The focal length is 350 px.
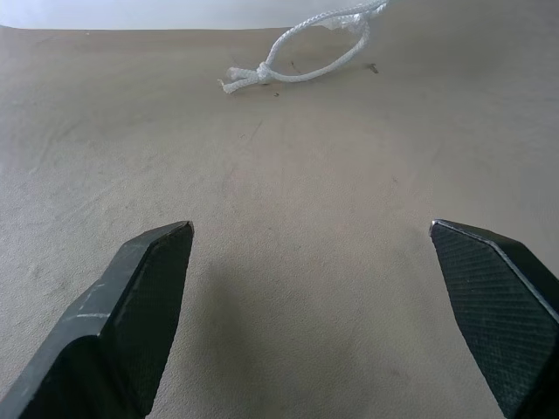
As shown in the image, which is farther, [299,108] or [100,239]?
[299,108]

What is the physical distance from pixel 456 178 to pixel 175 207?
0.113m

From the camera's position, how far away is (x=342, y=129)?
0.156 metres

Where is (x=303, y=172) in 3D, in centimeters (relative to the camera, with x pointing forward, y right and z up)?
(14.0, 0.9, 1.6)

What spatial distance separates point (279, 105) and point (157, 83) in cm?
5.9

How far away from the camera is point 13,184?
12.5 cm

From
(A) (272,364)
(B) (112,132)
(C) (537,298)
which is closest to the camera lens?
(C) (537,298)

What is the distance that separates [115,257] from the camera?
0.072 metres

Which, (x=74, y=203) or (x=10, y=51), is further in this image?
(x=10, y=51)

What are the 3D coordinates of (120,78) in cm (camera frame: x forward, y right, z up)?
(16.4, -7.7, 6.5)

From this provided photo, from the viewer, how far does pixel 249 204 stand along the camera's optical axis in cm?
12.8

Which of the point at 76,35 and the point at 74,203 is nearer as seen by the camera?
the point at 74,203

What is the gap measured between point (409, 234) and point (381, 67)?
104mm

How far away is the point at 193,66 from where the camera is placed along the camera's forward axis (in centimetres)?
17.2

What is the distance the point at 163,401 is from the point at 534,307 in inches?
3.37

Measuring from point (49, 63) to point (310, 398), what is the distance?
0.190 m

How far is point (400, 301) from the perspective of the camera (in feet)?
0.355

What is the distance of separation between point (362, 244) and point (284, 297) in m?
0.034

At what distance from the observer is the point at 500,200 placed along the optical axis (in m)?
0.137

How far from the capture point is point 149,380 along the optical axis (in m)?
0.070

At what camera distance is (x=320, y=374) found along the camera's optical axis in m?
0.095

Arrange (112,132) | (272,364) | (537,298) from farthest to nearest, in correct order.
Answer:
(112,132) → (272,364) → (537,298)

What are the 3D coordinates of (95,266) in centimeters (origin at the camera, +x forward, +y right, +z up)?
(10.7, -5.8, -1.7)
